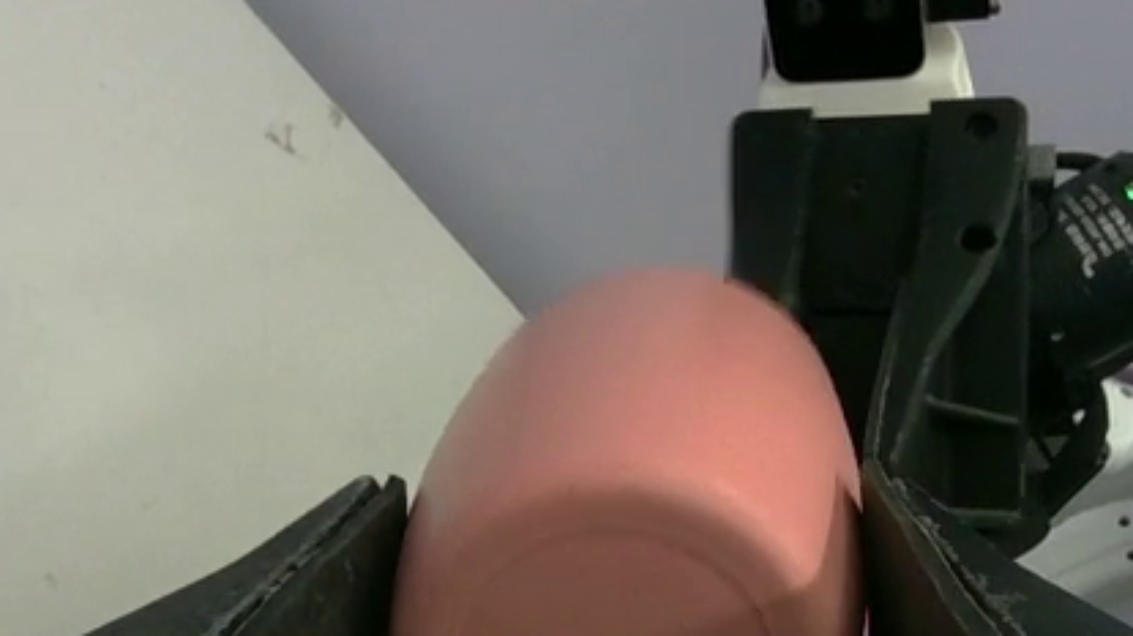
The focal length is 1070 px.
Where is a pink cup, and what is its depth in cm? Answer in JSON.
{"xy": [629, 623], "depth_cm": 12.0}
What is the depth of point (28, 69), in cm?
60.1
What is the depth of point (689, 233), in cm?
85.1
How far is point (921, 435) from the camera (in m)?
0.212
